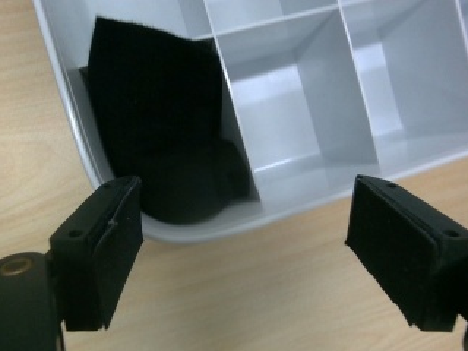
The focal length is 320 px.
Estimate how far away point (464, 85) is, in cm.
16.0
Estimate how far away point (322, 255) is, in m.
0.207
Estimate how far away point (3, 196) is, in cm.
17.4
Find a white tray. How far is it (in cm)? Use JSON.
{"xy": [373, 91], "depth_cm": 20.7}
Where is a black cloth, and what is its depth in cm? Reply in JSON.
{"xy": [154, 70], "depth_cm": 13.3}
